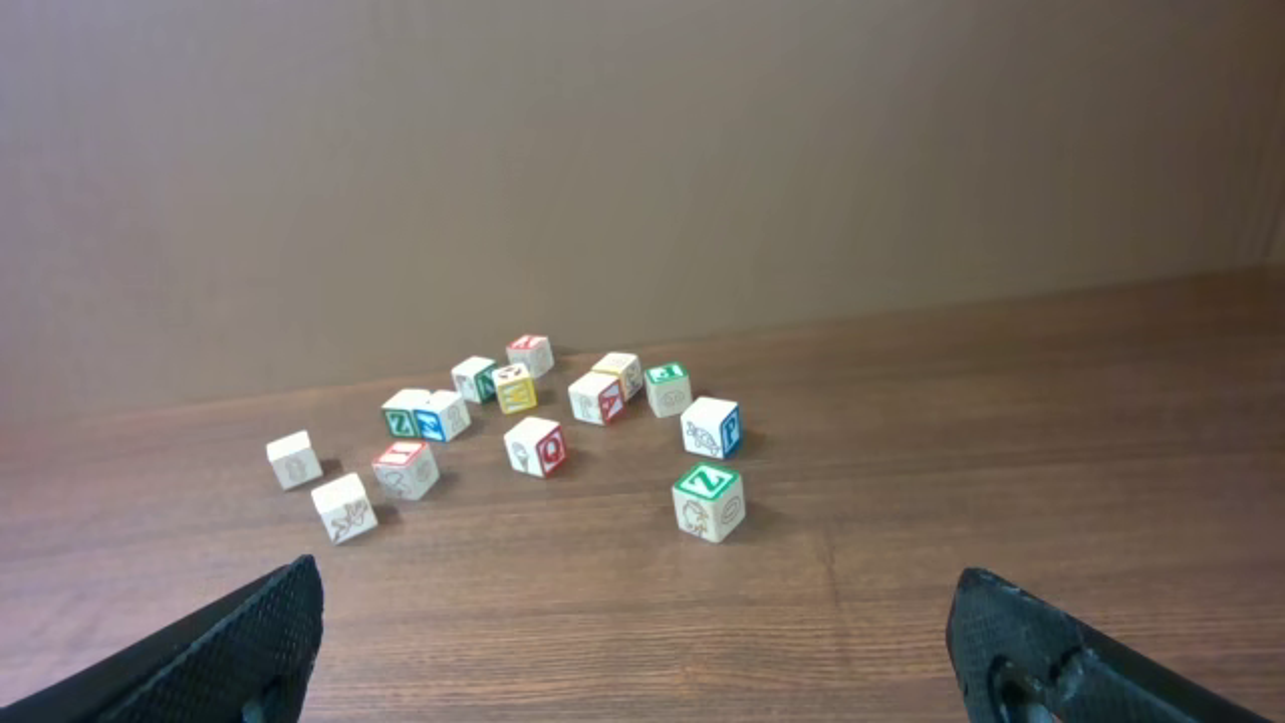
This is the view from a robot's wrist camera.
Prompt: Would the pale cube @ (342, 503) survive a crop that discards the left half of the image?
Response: No

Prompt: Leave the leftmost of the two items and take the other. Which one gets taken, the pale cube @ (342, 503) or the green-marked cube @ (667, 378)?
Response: The green-marked cube

